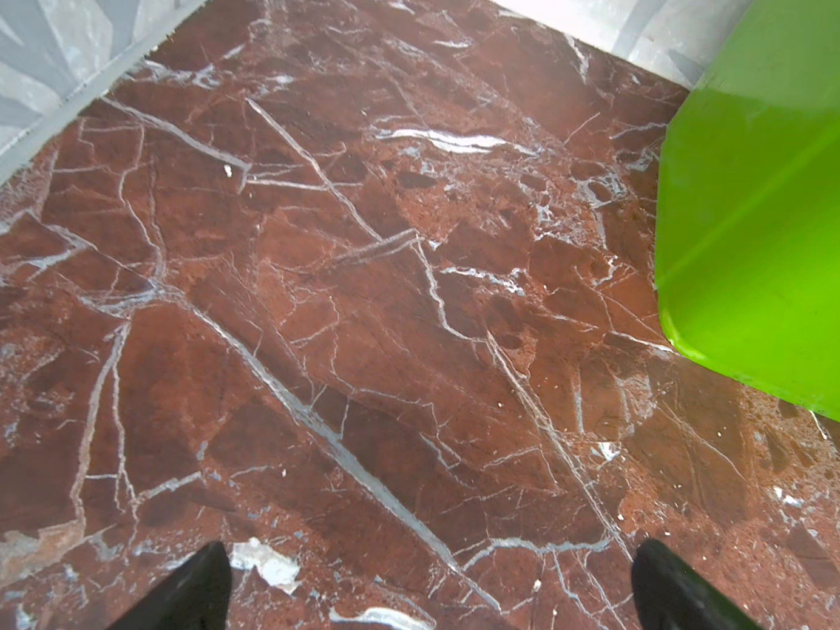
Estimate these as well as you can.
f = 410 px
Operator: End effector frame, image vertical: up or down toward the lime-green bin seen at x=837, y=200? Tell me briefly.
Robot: Up, in the camera frame.
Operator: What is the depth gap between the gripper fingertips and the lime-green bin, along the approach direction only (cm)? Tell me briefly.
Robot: 11.3 centimeters in the pointing direction.
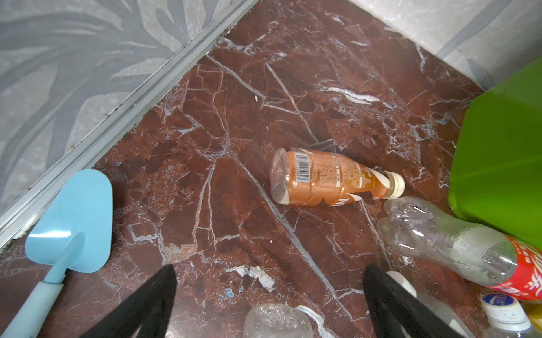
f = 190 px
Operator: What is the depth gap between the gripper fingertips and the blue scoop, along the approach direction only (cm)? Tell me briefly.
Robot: 7.6 centimeters in the pointing direction.
